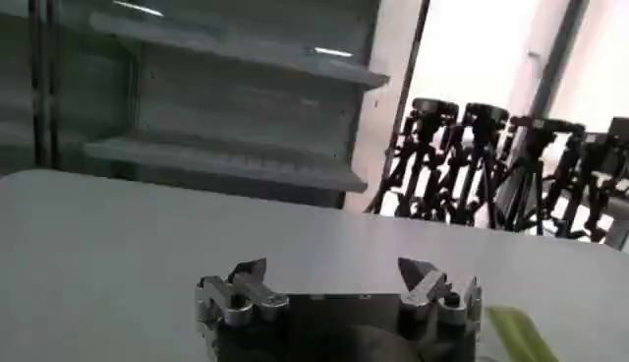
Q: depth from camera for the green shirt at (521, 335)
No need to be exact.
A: It's 34 centimetres away.
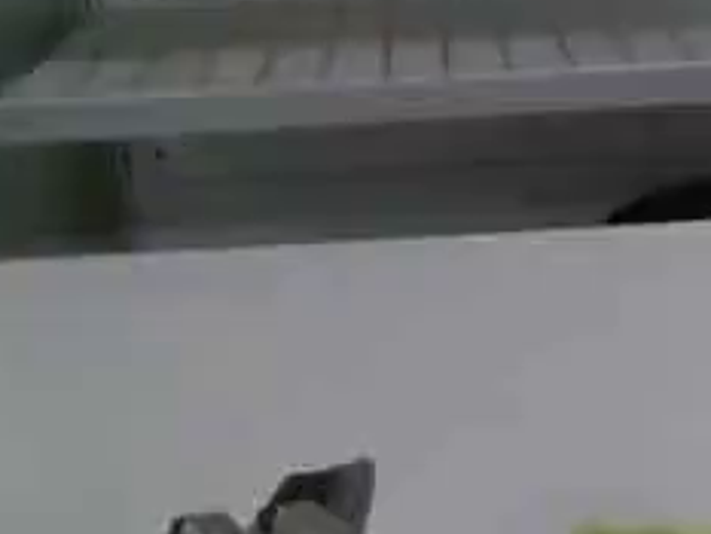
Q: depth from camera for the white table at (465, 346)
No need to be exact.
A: It's 37 centimetres away.
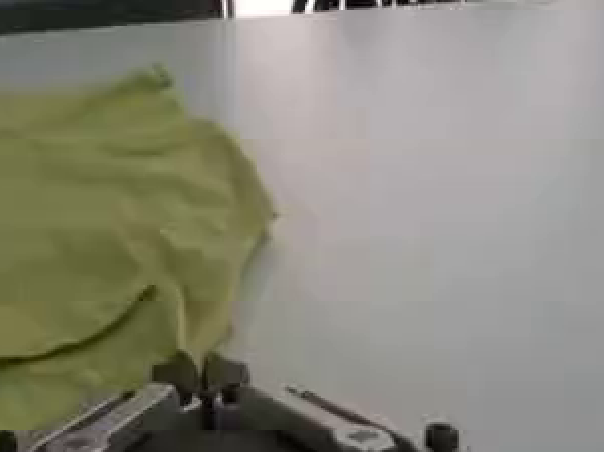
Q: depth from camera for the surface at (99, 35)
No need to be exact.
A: It's 59 centimetres away.
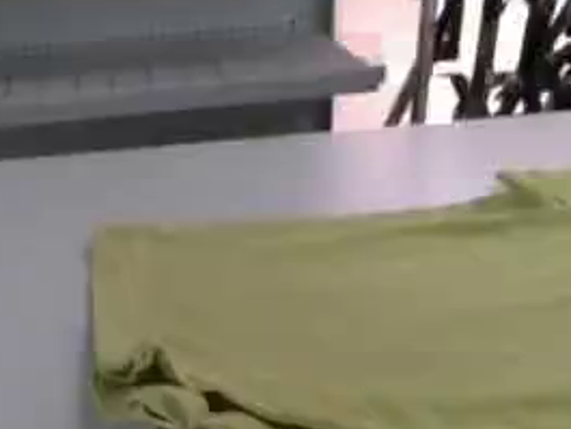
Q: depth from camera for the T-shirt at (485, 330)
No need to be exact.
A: It's 37 centimetres away.
